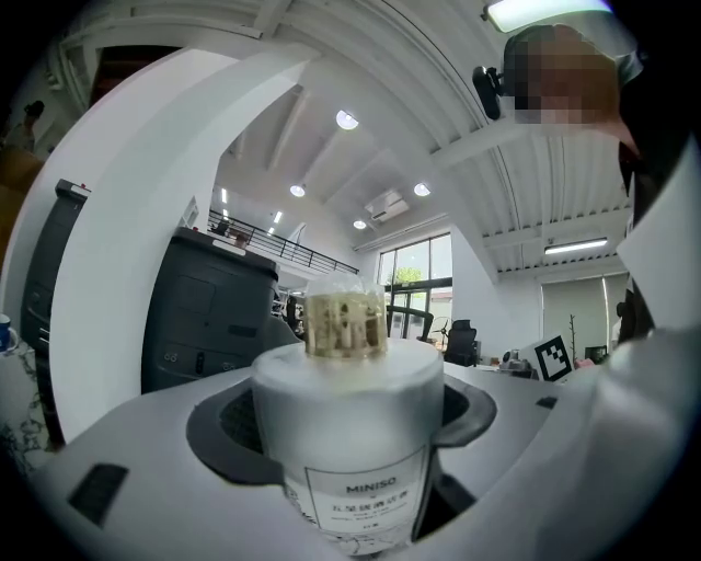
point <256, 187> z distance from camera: 4824 mm
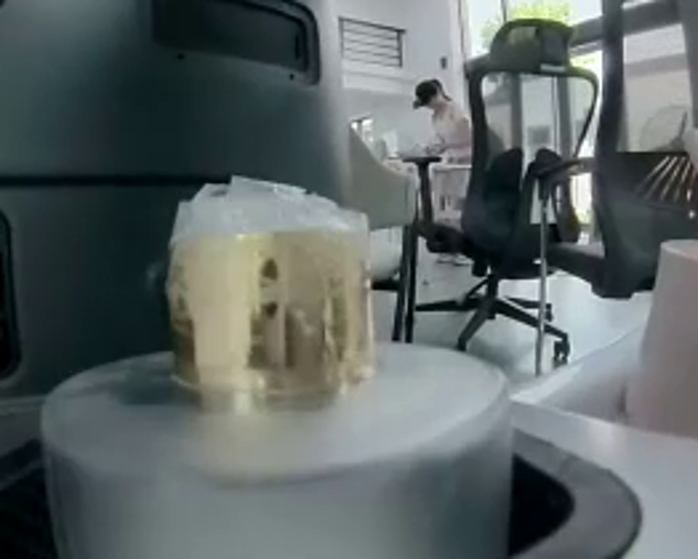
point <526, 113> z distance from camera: 1205 mm
